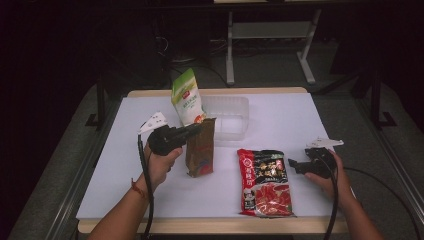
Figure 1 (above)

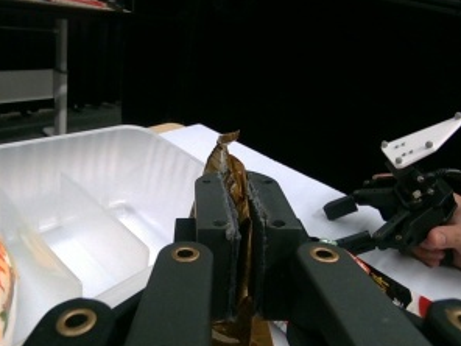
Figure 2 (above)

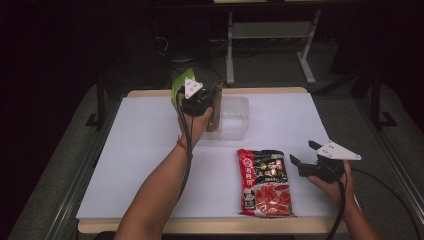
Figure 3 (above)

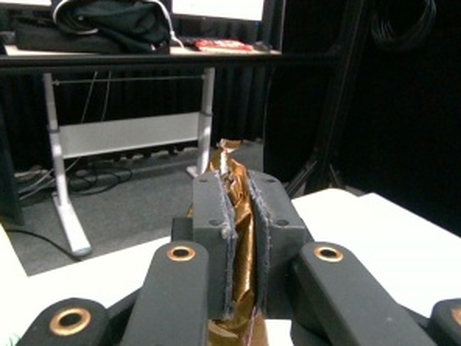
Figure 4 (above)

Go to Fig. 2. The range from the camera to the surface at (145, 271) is 24 cm.
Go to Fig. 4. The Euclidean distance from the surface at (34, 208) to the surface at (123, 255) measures 135 cm.
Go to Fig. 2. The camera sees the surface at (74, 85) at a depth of 202 cm.
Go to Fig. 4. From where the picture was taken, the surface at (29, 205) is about 149 cm away.
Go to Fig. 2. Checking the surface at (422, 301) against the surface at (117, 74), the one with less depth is the surface at (422, 301).
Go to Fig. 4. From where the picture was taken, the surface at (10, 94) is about 145 cm away.
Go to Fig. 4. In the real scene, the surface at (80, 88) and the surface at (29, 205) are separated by 59 cm, point to point.
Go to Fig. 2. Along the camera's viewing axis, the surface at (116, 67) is 218 cm out.
